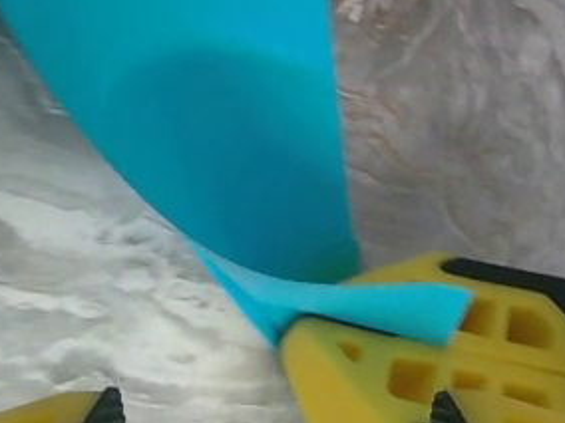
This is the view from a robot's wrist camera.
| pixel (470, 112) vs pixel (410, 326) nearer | Pixel (410, 326) |
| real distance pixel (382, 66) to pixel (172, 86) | 7cm |
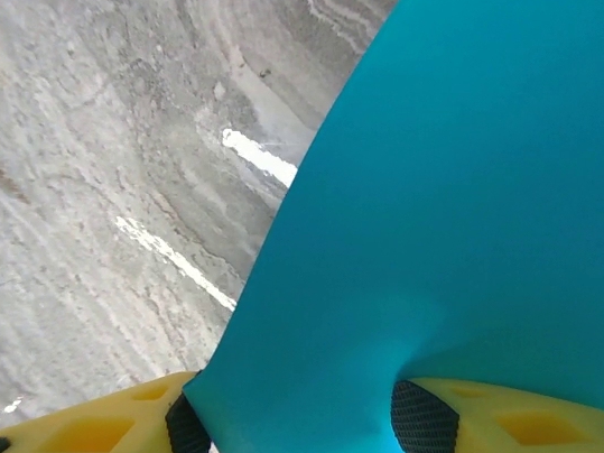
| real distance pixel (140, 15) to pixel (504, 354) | 9cm |
